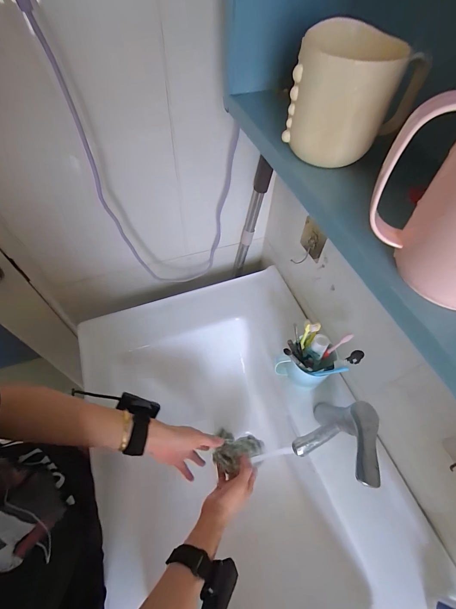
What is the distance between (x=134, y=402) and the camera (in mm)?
466

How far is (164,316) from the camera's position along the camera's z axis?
2.075 feet

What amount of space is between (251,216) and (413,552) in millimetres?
644

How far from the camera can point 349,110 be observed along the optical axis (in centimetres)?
20.2

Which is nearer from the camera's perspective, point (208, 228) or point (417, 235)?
point (417, 235)

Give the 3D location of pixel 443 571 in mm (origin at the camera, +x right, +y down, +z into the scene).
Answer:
(306, 378, 396)

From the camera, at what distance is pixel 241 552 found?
1.716 feet

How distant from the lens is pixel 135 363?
0.606 metres

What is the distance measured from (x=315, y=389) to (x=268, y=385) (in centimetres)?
13.5

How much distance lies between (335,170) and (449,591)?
22.44 inches

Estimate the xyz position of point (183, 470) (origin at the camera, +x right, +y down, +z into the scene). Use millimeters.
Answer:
(-82, 304, 513)

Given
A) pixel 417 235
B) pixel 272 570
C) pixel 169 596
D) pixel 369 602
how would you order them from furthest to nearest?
pixel 272 570
pixel 369 602
pixel 169 596
pixel 417 235

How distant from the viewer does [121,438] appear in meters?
0.418

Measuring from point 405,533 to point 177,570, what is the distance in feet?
1.144

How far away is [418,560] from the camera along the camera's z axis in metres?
0.416

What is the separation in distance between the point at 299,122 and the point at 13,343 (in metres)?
0.839

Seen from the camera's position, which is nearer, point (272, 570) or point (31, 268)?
point (272, 570)

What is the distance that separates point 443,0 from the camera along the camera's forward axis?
0.258 m

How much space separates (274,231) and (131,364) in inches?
17.81

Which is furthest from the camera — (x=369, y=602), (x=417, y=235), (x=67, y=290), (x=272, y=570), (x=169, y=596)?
(x=67, y=290)

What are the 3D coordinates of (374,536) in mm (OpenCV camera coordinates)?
(238, 376, 453)

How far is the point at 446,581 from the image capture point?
39.1cm

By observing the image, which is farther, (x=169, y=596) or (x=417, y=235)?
(x=169, y=596)
